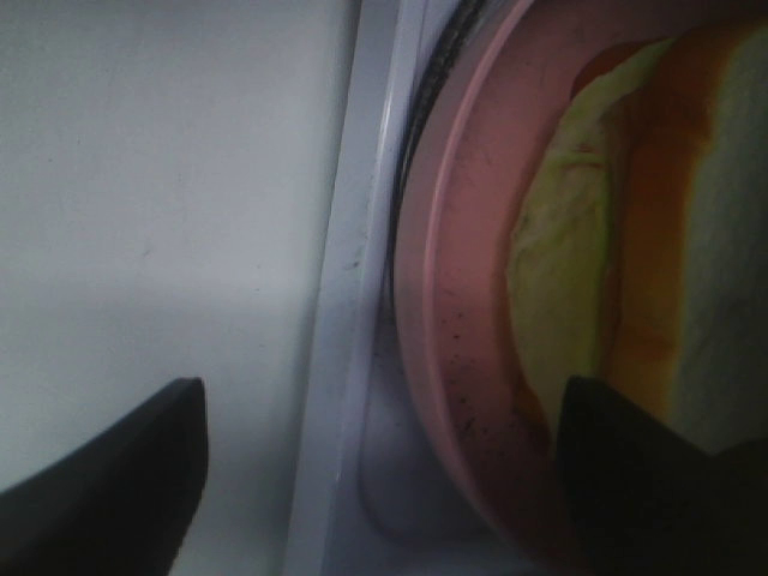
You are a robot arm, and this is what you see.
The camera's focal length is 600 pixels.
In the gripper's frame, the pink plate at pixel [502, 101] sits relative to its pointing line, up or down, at 2.1 inches up.
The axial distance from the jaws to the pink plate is 3.5 inches.
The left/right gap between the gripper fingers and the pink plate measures 1.5 inches to the right.
